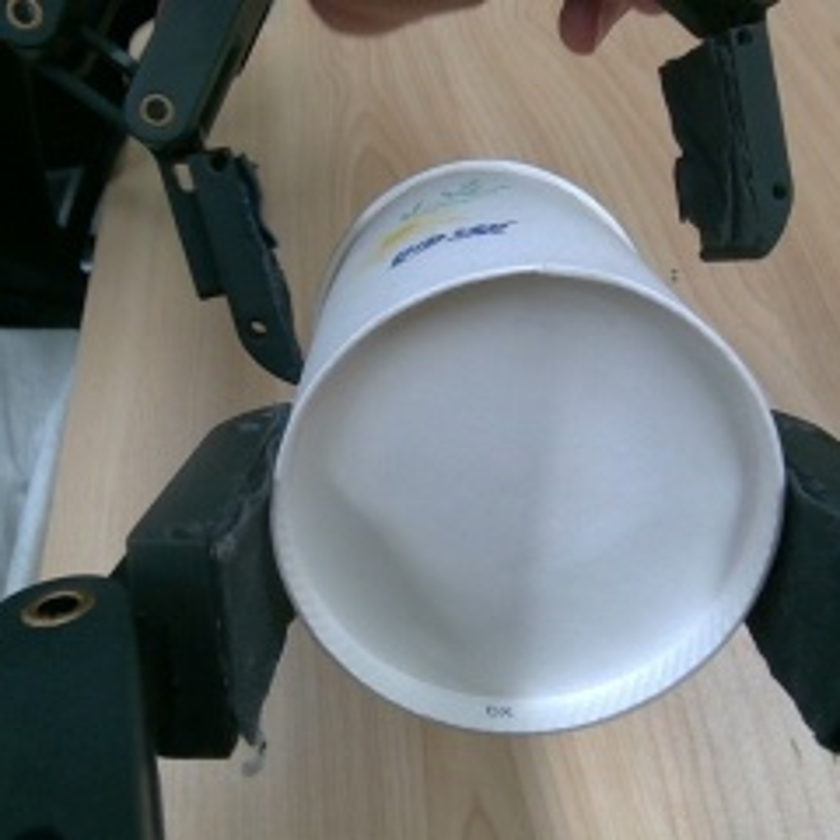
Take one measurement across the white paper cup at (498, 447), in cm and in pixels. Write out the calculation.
Physical span: about 5.1 cm
Opposite edges: (300, 392), (775, 525)
Apparent span = sqrt((775 - 300)^2 + (525 - 392)^2) = 493 px
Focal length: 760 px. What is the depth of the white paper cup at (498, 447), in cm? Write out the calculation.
Distance from the camera = focal length * physical span / apparent span = 760 * 5.1 / 493 = 7.9 cm
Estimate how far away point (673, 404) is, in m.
0.076
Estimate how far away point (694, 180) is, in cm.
14.6
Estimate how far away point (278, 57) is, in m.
0.396
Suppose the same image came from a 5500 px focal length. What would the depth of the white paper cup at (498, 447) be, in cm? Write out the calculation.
Distance from the camera = focal length * physical span / apparent span = 5500 * 5.1 / 493 = 56.9 cm
